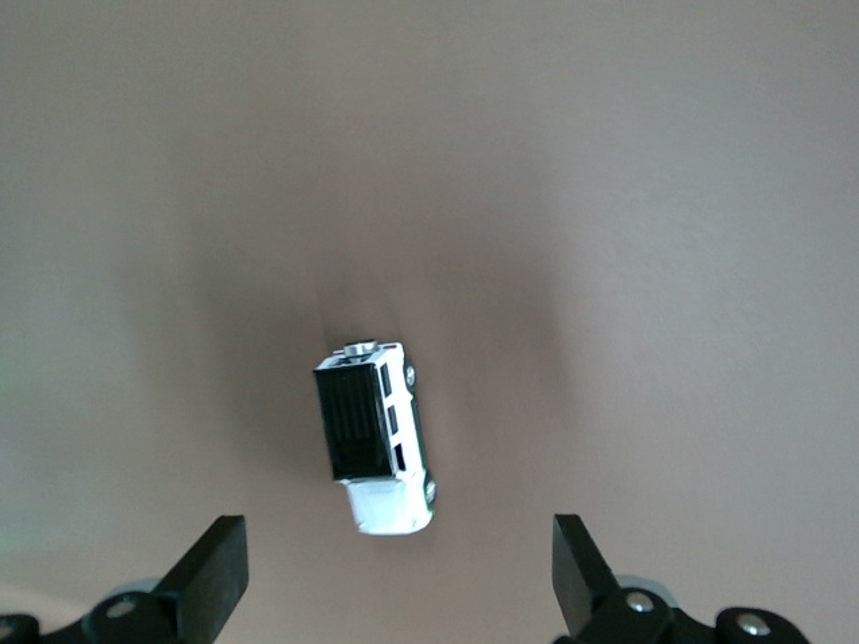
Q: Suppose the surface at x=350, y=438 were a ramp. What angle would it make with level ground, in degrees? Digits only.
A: 1
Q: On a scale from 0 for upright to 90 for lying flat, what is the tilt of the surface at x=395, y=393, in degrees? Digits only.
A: 7
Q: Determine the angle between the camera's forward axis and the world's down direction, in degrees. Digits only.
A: 17
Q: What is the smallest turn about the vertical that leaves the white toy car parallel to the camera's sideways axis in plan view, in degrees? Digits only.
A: 81
